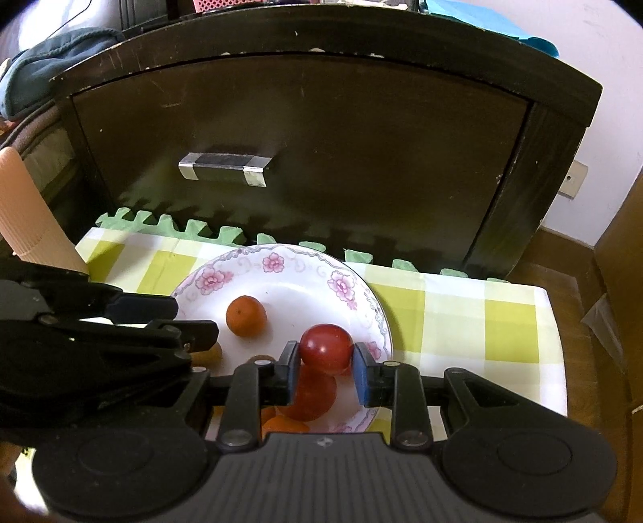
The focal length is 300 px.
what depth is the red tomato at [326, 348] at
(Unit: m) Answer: About 0.145m.
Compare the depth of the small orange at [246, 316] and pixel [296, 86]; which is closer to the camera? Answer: Pixel [296, 86].
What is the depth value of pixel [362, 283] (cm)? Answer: About 22.3cm.
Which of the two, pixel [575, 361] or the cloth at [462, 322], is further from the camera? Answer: Pixel [575, 361].
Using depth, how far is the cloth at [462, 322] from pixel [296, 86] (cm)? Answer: About 22.6cm.
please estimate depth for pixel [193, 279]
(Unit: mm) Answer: About 236mm.
